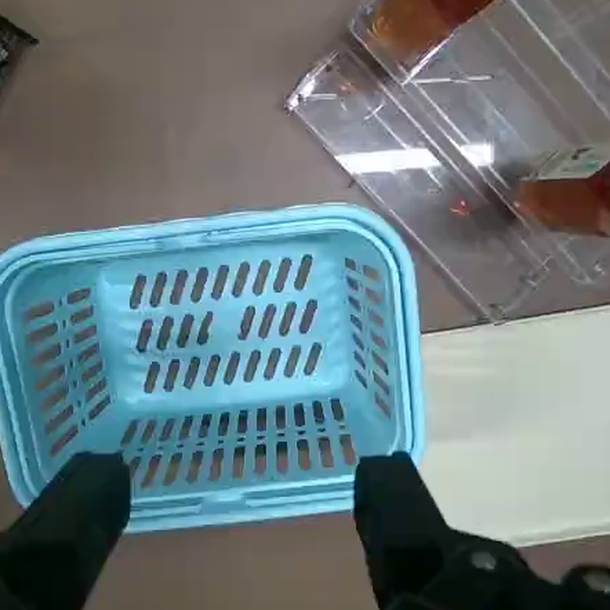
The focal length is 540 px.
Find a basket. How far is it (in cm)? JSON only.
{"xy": [235, 351], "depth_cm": 57.2}
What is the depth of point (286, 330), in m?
0.568
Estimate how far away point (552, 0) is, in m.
0.513
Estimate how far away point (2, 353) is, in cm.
39.3
